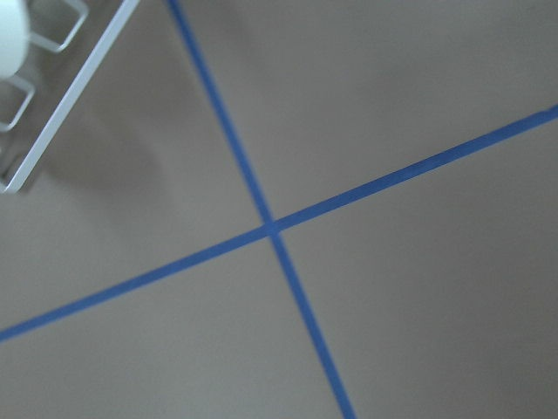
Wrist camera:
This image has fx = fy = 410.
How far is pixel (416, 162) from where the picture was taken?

I'd say 13 in.

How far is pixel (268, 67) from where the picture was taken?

I'd say 13 in.

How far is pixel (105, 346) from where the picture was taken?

I'd say 14 in.

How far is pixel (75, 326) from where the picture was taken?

I'd say 14 in.

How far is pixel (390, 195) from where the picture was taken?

I'd say 13 in.

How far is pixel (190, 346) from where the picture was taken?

I'd say 14 in.

